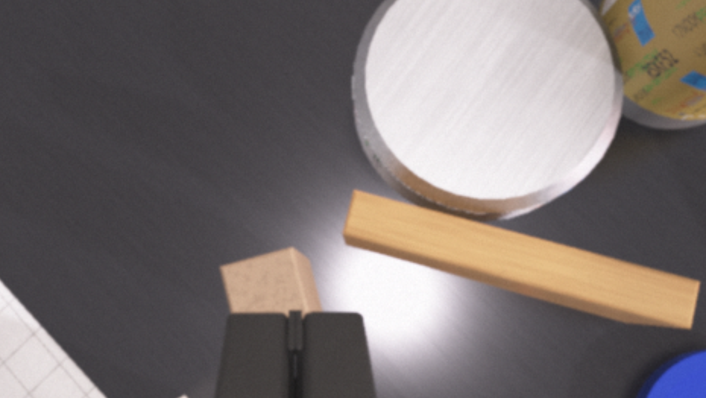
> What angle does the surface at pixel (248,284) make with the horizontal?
0°
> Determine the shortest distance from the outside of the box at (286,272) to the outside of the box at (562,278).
0.014m
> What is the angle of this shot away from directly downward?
7°
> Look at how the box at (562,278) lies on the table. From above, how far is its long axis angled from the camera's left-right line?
15°
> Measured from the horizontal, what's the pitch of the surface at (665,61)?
90°
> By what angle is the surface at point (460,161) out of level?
0°
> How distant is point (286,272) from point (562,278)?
0.077m
